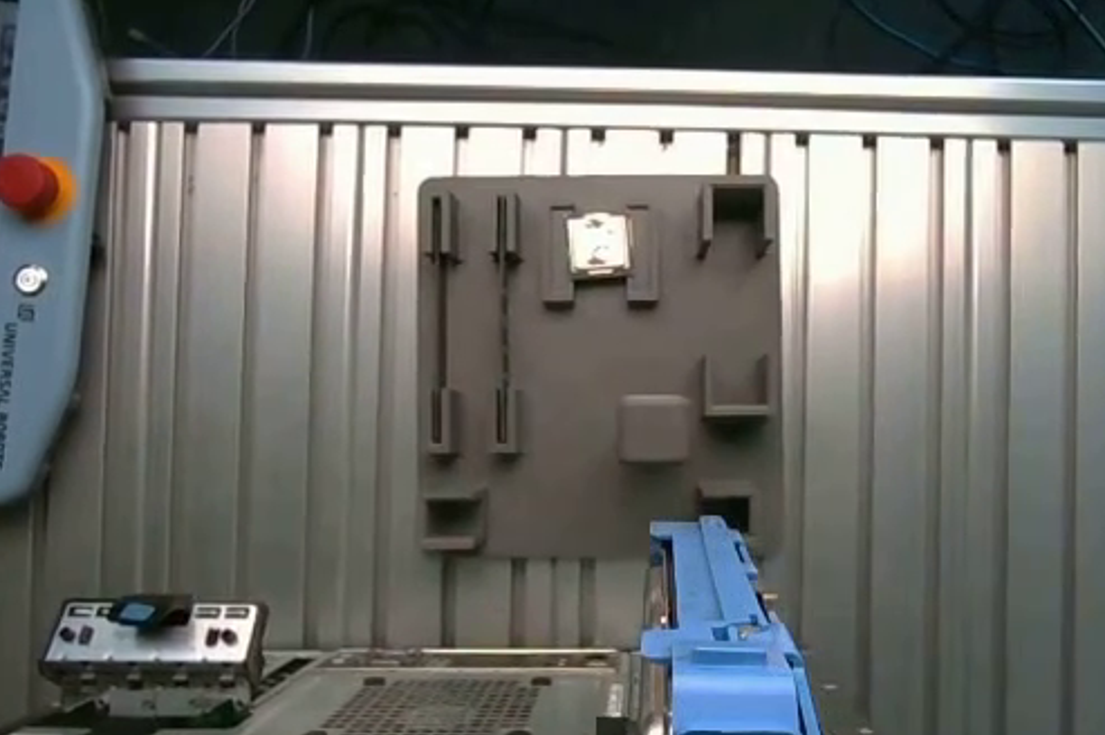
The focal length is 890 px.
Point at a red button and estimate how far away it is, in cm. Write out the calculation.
Location: (25, 182)
Edges: (9, 207), (41, 159)
Apparent size = sqrt((41 - 9)**2 + (207 - 159)**2) = 58 px
Real size ~ 3.1 cm
Distance = focal length * real size / apparent size = 890 * 3.1 / 58 = 47.6 cm
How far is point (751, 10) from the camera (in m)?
1.361
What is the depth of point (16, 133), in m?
0.478
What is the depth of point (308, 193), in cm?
51.6
